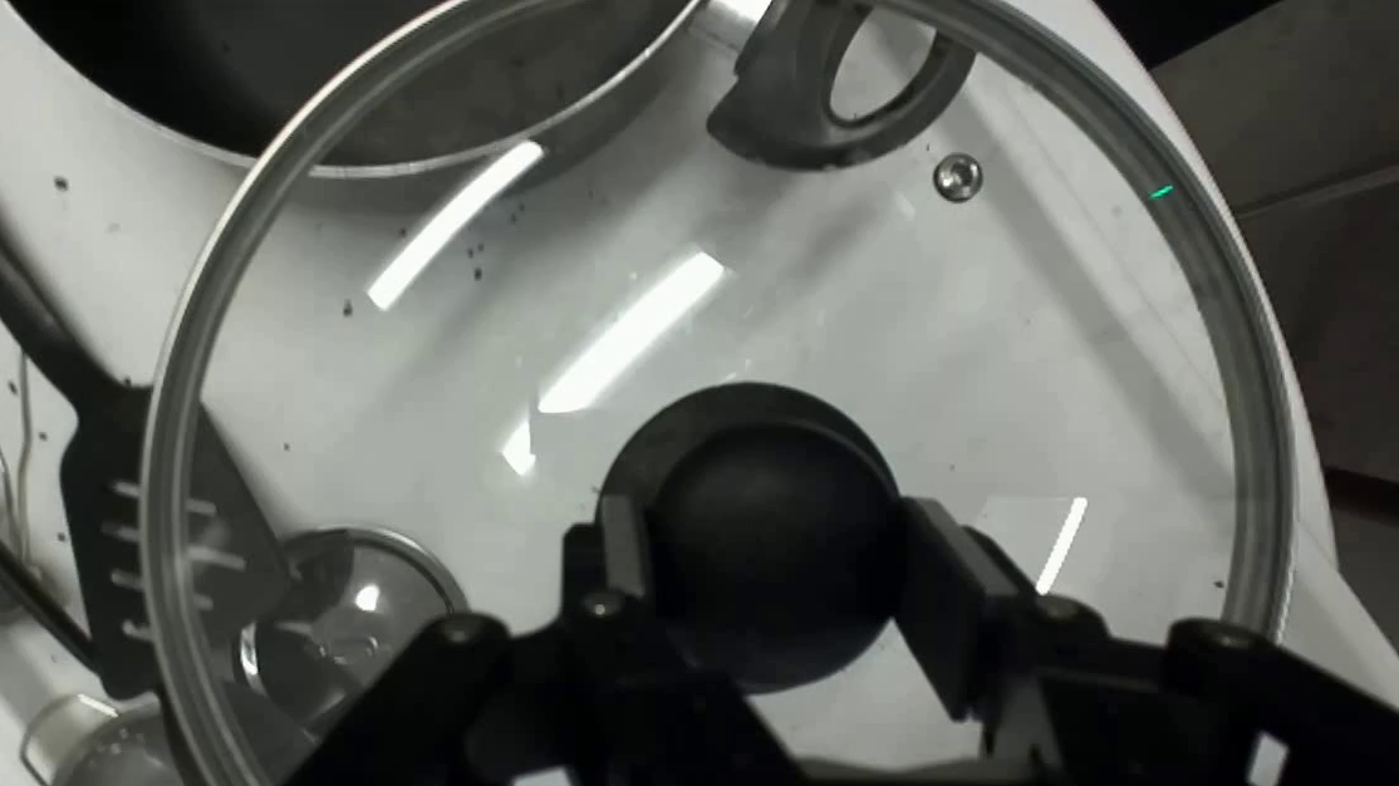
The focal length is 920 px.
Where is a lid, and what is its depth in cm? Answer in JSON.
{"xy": [950, 261], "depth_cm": 37.1}
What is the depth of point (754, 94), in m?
0.256
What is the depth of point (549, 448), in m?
0.382
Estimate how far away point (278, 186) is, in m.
0.212
